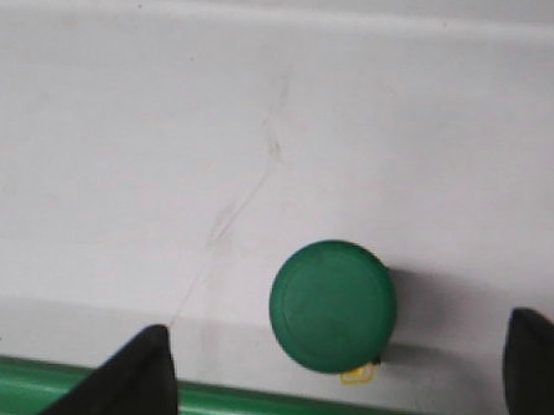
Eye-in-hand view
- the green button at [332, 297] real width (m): 0.038
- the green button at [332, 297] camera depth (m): 0.186
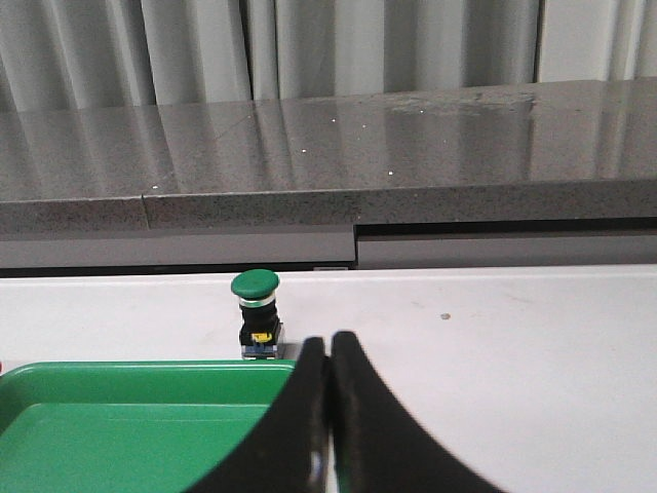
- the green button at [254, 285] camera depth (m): 0.394
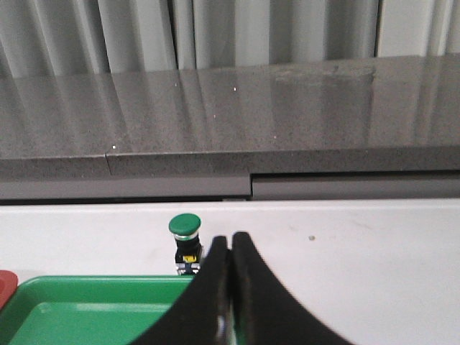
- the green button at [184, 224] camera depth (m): 0.413
